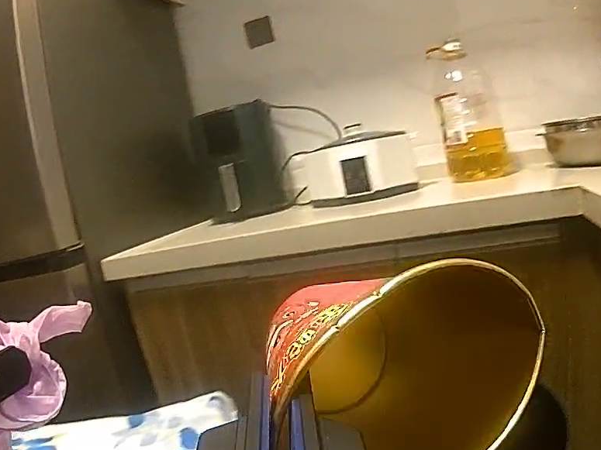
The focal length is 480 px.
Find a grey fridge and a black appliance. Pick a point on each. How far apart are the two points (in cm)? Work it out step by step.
Grey fridge: at (46, 126), depth ~ 91.4 cm
Black appliance: at (235, 140), depth ~ 121.8 cm
Gap across the image ~ 38.9 cm
Depth gap = 121.8 - 91.4 = 30.4 cm
Straight-line distance = sqrt(gap across the image**2 + depth gap**2) = sqrt(38.9**2 + 30.4**2) = 49.4 cm
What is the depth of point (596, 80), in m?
1.030
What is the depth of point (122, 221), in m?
1.125
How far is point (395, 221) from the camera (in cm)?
78.5
